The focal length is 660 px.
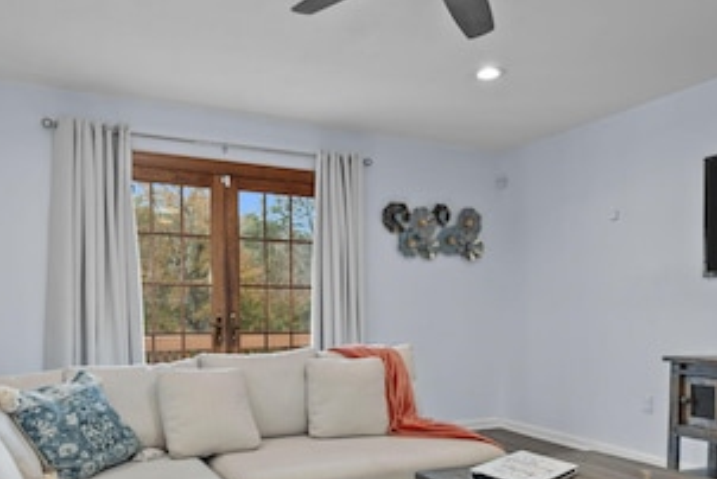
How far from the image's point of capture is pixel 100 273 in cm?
431

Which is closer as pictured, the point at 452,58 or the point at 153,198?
the point at 452,58

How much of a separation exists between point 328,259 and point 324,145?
0.88 metres

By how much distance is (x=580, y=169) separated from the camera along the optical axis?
5183 millimetres

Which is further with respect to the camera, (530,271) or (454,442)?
(530,271)

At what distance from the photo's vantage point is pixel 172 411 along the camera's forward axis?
9.68 feet

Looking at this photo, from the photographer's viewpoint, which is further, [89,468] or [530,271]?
[530,271]

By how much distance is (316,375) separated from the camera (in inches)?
134

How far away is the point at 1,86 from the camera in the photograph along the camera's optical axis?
4.32 m

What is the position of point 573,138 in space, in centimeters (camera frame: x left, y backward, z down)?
(-170, -528, -76)

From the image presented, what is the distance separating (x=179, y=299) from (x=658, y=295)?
11.0 feet

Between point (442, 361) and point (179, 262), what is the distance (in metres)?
2.33

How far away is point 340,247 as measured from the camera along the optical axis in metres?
5.11

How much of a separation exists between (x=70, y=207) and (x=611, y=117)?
3.82 meters

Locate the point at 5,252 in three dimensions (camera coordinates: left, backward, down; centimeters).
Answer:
(221, -423, 11)

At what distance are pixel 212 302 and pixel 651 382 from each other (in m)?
3.18

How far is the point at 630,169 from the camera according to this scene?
15.6 ft

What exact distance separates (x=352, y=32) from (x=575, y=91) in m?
1.71

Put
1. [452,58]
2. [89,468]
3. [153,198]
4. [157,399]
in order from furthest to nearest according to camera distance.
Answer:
[153,198]
[452,58]
[157,399]
[89,468]

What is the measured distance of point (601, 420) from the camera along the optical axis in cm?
474

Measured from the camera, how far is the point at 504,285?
585cm

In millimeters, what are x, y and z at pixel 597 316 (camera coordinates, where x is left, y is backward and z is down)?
(-1826, -4913, 611)

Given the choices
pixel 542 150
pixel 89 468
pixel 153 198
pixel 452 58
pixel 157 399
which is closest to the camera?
pixel 89 468
